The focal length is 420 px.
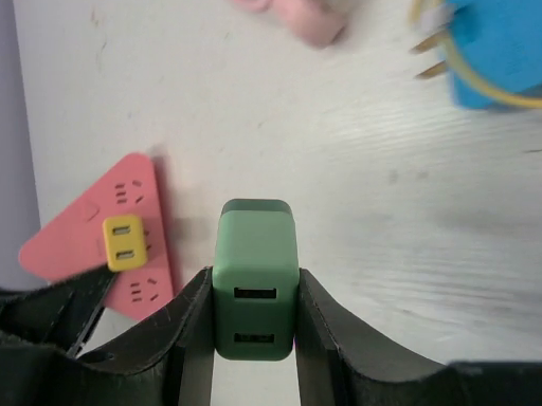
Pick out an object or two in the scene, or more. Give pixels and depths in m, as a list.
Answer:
- blue adapter (516, 22): 0.147 m

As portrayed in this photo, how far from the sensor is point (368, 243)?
0.223 m

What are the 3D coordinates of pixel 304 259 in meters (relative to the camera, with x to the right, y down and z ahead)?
(0.020, 0.035, 0.257)

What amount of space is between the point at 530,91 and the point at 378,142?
7.6 centimetres

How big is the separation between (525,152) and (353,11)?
0.365ft

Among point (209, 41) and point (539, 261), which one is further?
point (209, 41)

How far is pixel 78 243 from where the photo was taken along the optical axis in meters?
0.331

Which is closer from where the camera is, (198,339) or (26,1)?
(198,339)

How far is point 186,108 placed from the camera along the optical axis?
13.16 inches

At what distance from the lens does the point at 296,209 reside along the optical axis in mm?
258

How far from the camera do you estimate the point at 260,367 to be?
0.293 m

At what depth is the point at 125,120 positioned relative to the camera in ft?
1.358

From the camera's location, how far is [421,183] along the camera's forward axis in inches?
7.87

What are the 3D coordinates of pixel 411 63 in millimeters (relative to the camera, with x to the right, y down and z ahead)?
(65, -65, 200)

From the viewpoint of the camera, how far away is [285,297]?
0.125 metres

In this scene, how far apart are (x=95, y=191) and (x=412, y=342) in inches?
10.41

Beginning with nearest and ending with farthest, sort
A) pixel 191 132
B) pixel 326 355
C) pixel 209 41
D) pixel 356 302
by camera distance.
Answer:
pixel 326 355 < pixel 356 302 < pixel 209 41 < pixel 191 132

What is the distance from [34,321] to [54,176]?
1.102 ft
